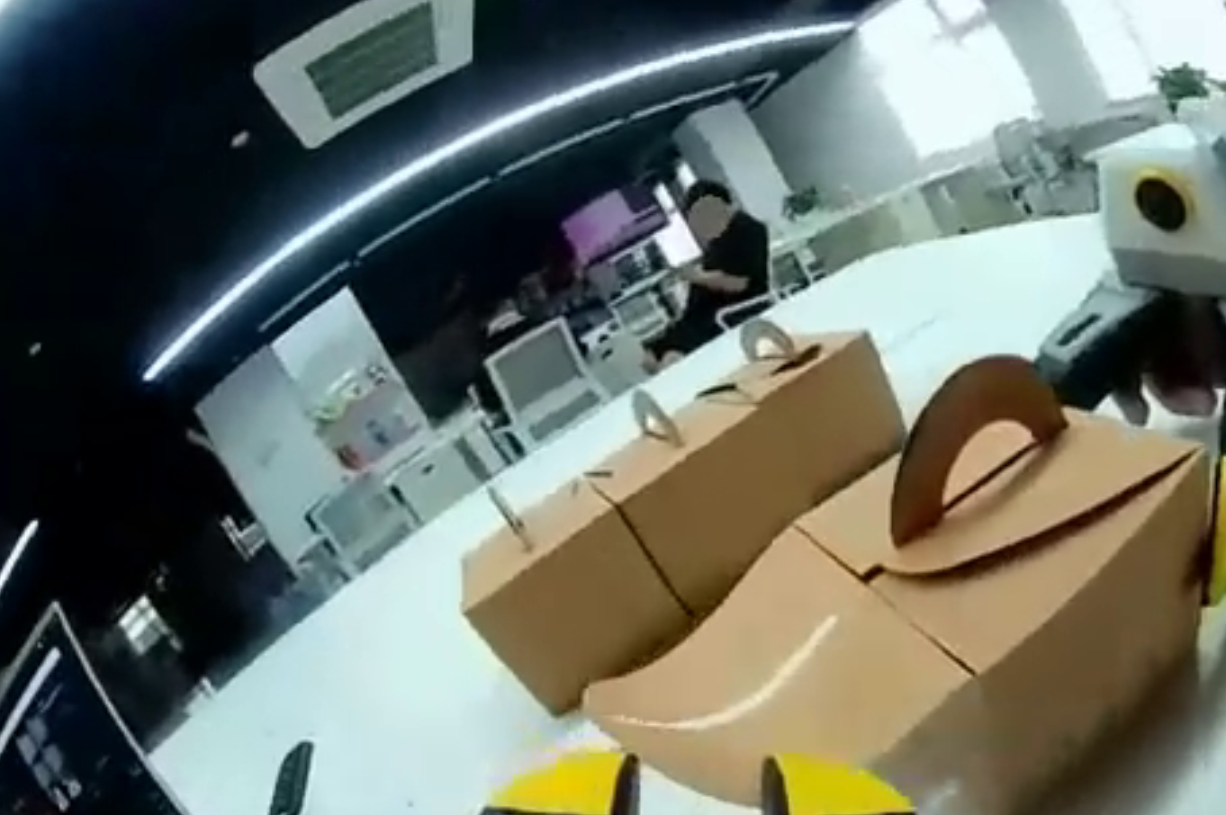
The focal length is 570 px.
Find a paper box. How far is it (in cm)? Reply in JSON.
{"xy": [568, 597], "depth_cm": 28.6}
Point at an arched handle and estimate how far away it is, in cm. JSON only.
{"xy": [1000, 389], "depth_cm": 13.3}
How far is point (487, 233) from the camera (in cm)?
444.4
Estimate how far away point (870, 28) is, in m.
3.627
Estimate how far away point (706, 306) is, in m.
2.451
